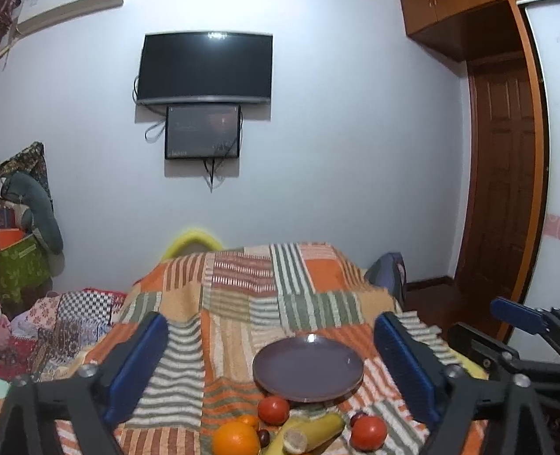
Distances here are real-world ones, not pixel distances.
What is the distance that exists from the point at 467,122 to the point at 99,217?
9.160ft

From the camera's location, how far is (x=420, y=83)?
1.625m

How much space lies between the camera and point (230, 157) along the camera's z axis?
1359 mm

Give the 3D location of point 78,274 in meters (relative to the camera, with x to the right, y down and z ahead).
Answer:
(-1.235, 0.275, 1.304)

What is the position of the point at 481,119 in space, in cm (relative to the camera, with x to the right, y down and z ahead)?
(164.8, -89.9, 162.5)

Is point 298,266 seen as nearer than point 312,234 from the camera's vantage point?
Yes

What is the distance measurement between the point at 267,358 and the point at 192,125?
3.900 ft

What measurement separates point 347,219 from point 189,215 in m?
0.964

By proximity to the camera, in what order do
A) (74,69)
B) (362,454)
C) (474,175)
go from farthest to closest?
(474,175) → (74,69) → (362,454)

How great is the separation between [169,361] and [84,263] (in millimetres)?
1310

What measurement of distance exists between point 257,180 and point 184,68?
0.758 meters

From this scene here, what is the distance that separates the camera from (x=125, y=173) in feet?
4.212

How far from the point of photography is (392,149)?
167.7cm

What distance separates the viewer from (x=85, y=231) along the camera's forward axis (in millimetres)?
1274

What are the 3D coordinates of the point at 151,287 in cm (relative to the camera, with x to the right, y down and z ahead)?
(-34.2, 15.7, 65.2)

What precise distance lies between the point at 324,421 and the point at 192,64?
1527mm

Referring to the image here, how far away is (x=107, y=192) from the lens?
1.274 meters

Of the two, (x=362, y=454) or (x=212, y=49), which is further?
(x=212, y=49)

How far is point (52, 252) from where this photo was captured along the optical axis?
1160 millimetres

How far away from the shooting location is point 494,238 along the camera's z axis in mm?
1617

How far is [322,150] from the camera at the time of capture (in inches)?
61.16

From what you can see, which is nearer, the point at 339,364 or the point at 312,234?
the point at 339,364

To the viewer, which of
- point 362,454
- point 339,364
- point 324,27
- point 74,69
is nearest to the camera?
point 362,454
